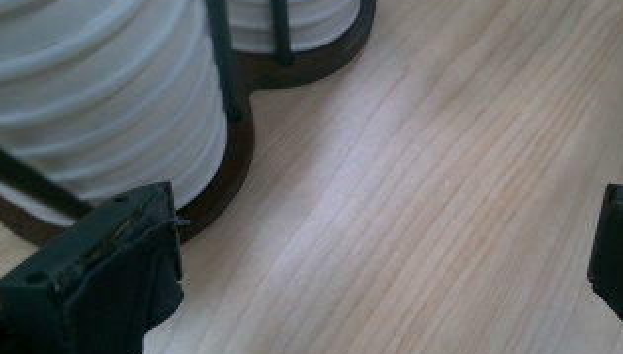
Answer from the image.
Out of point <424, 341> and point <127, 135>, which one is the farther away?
point <424, 341>

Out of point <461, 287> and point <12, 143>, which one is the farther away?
point <461, 287>

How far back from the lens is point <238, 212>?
17.8 cm

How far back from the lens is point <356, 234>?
17.5 cm

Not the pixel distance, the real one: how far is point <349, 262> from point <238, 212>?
4.9 cm

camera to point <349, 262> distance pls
17.0 cm

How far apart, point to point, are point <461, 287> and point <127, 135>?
13.1 cm

